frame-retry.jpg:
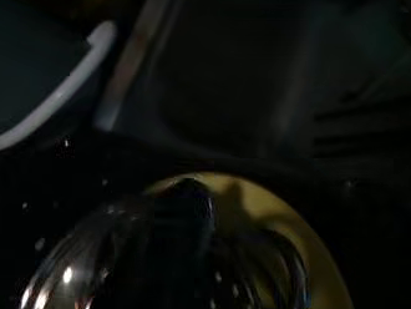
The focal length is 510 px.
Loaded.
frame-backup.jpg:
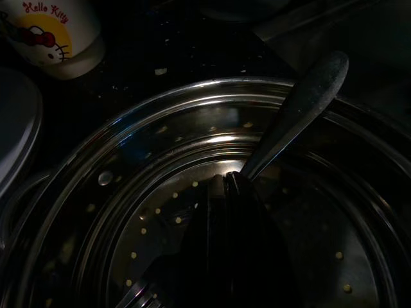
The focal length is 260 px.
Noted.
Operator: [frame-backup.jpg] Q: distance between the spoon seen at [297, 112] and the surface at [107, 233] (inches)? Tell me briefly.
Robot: Around 4.7 inches.
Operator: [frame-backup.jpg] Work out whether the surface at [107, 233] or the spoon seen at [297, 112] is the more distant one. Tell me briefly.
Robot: Looks like the surface at [107, 233].
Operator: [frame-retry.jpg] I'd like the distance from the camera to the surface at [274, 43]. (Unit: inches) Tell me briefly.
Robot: I'd say 19.8 inches.
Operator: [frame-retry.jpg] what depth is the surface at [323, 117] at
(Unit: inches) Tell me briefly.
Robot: The surface at [323, 117] sits about 19.1 inches away.
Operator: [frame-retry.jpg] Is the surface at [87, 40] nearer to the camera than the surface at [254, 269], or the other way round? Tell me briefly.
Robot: That would be the surface at [254, 269].
